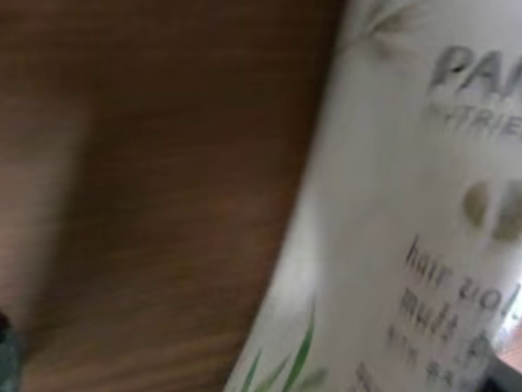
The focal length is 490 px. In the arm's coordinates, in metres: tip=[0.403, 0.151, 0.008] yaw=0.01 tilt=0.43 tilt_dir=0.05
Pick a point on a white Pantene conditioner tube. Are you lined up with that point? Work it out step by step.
White Pantene conditioner tube: pixel (513, 72)
Where the gripper would land: (173, 303)
Gap right in the picture ~ 0.027 m
Gap up in the picture ~ 0.057 m
Picture right, in the arm's axes = (cos(yaw), sin(yaw)) = (cos(0.01), sin(0.01)) = (1.000, 0.010)
Picture up, in the arm's axes = (-sin(yaw), cos(yaw)) = (-0.010, 1.000)
Move = gap right * picture right + gap up * picture up = 0.027 * (1.000, 0.010) + 0.057 * (-0.010, 1.000) = (0.026, 0.057) m
New position = tip + move = (0.403, 0.151) + (0.026, 0.057) = (0.429, 0.208) m
Length of the move = sqrt(0.026**2 + 0.057**2) = 0.063 m
Lined up (within 0.02 m)? 0.063 >= 0.02, so no
